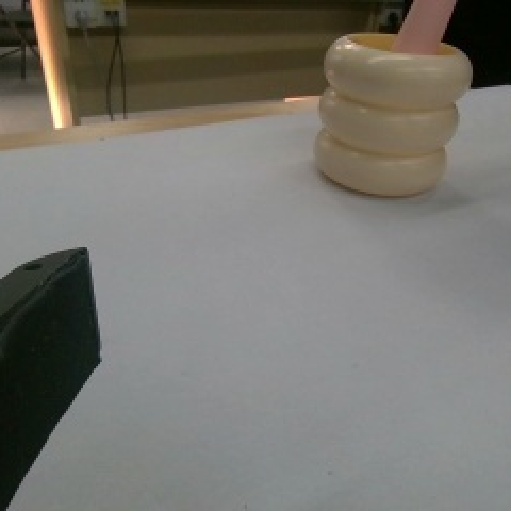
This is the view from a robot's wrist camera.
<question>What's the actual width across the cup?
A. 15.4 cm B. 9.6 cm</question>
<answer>B. 9.6 cm</answer>
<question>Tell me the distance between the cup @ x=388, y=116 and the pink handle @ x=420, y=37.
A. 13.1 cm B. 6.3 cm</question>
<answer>B. 6.3 cm</answer>
